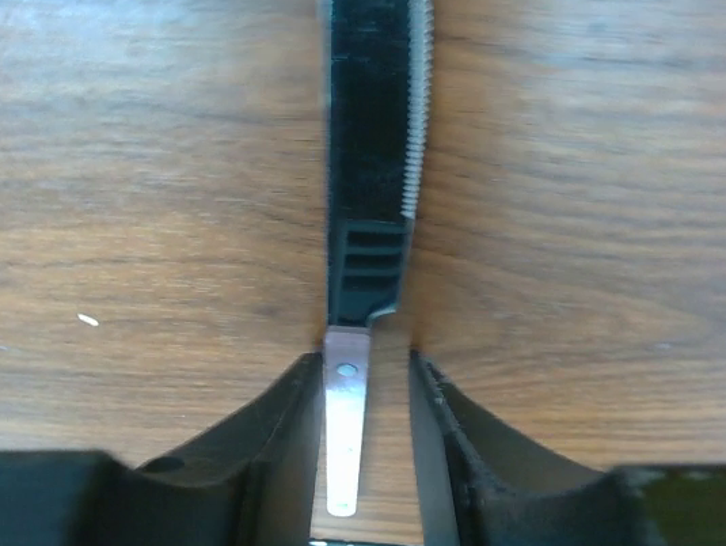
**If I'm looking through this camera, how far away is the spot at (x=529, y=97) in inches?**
3.8

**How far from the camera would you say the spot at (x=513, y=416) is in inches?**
6.6

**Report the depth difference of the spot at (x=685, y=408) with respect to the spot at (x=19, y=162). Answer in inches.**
1.7

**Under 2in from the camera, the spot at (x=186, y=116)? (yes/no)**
No.

